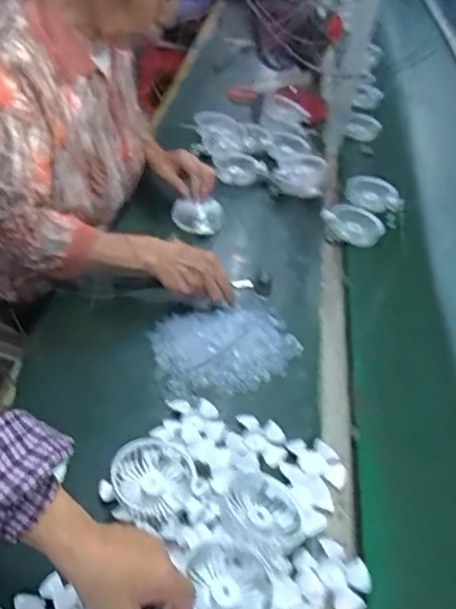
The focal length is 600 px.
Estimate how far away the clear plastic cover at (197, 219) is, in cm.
113.9
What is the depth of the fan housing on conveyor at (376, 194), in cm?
129.0
